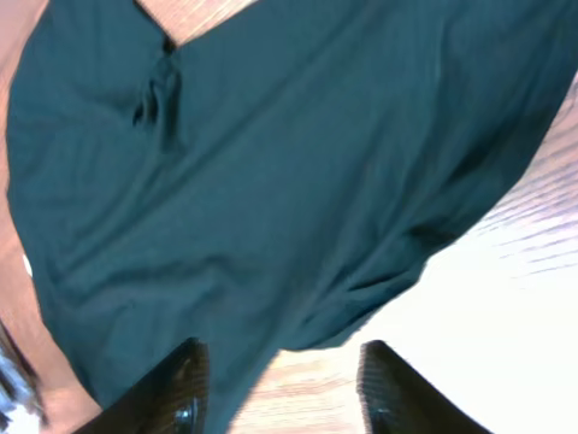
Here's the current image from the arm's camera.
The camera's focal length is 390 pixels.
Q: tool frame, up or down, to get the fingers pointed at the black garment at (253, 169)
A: Down
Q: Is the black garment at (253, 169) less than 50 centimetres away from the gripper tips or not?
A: Yep
